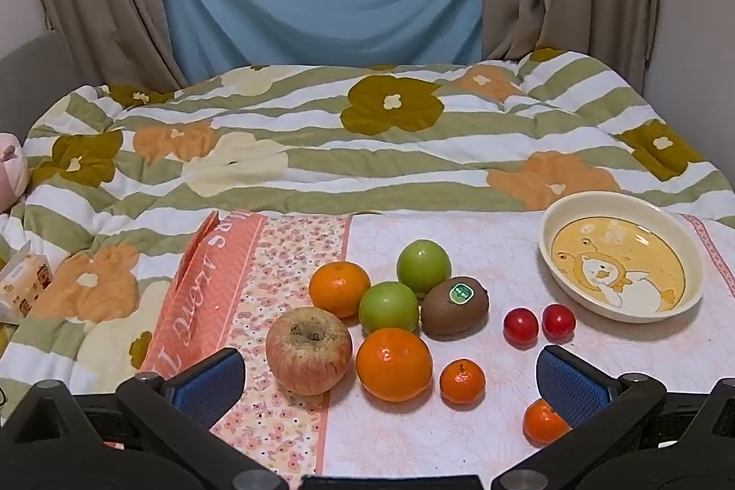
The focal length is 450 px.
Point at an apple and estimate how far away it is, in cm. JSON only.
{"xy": [308, 346], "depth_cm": 33.5}
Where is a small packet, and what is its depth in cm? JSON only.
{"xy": [14, 291], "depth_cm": 60.6}
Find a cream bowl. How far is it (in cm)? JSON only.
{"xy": [592, 203], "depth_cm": 50.7}
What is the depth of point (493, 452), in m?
0.319
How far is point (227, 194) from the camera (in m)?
0.920
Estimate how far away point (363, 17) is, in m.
1.459
